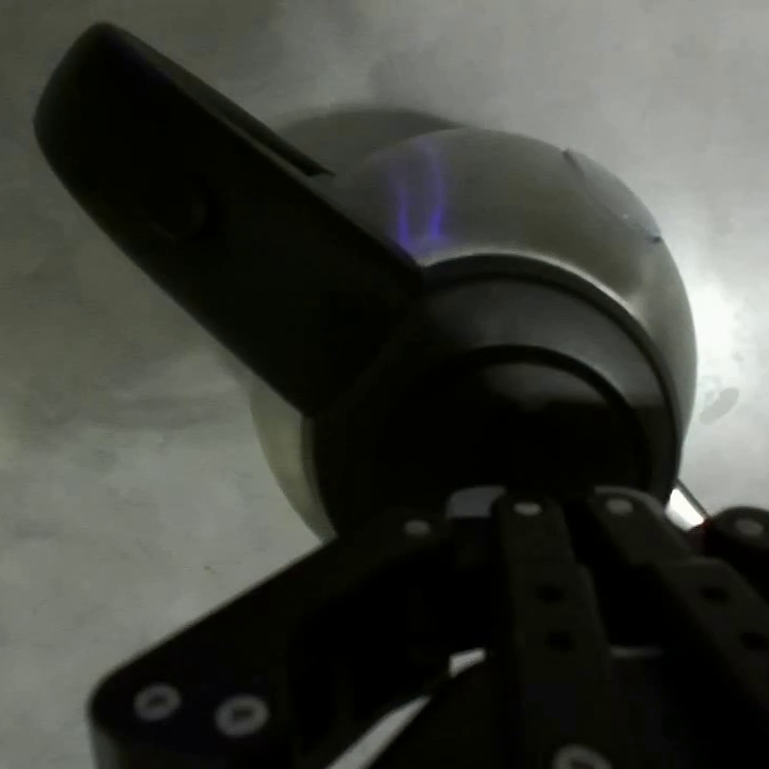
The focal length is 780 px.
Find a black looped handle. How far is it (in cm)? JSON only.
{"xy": [182, 174], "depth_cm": 16.9}
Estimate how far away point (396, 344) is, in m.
0.17
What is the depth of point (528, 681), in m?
0.08
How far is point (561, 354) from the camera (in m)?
0.17
